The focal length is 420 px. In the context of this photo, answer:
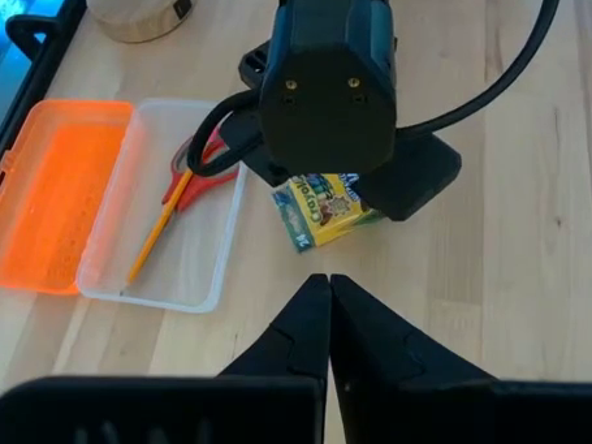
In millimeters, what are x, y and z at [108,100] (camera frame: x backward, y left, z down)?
(-490, 220, -142)

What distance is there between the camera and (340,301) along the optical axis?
0.290 feet

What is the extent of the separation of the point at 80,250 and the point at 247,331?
0.654 feet

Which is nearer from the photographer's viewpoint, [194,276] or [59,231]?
[194,276]

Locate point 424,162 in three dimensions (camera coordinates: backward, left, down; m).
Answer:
(-0.269, -0.082, -0.038)

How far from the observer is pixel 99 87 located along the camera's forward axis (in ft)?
1.71

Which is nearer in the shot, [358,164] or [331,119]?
[331,119]

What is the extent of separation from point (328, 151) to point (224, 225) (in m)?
0.24

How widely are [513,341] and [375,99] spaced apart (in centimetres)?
27.3

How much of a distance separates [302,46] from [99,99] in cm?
43.5

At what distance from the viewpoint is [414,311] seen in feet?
1.21

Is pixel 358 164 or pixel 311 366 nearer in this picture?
pixel 311 366

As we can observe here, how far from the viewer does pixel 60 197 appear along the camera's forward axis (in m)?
0.46

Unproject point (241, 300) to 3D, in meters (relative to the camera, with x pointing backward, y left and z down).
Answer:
(-0.391, 0.051, 0.073)

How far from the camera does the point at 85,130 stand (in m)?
0.49

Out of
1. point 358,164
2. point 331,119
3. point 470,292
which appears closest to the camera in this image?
point 331,119

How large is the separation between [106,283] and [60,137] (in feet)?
0.67

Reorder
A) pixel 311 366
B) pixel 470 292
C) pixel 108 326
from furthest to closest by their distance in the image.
pixel 108 326
pixel 470 292
pixel 311 366

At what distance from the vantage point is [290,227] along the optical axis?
39.4cm

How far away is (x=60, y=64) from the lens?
546 millimetres

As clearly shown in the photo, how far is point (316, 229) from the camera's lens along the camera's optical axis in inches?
14.83

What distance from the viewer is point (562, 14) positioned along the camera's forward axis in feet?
1.55

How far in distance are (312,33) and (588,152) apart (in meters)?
0.36
